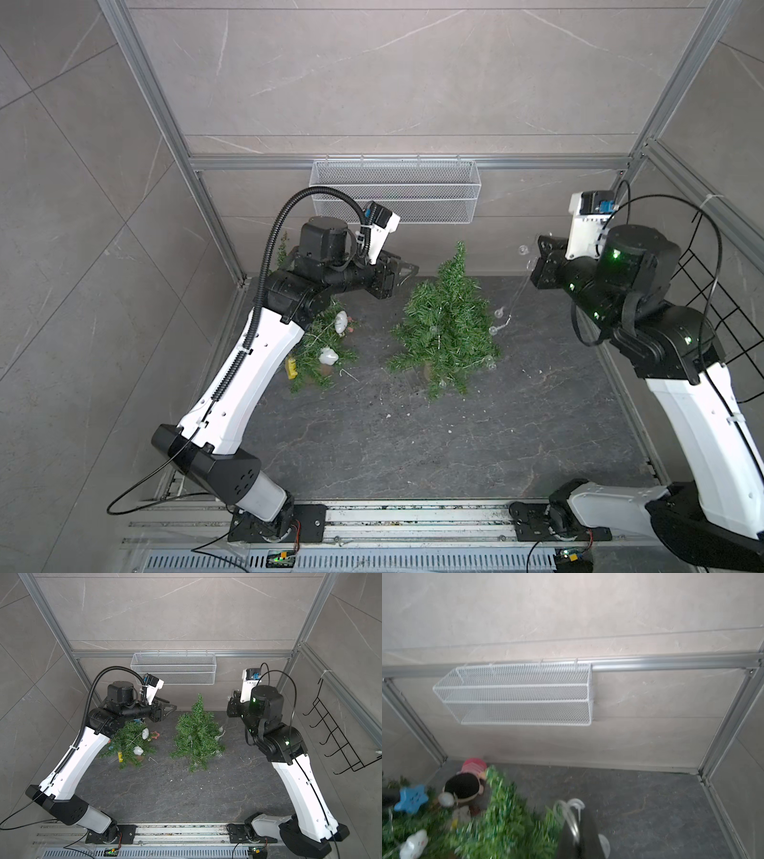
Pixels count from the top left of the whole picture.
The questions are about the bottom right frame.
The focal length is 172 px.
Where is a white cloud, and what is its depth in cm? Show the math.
Location: (412, 848)
Opposite edges: (405, 841), (421, 854)
Span in pixels = sqrt((421 - 405)^2 + (854 - 841)^2) = 21 px
Real span: about 4.0 cm
Depth = focal length * real span / span in pixels = 172 * 4.0 / 21 = 32.8 cm
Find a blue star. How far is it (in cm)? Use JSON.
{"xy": [411, 798], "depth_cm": 37.9}
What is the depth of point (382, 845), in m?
0.326
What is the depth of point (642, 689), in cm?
51.7
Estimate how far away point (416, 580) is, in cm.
43.3
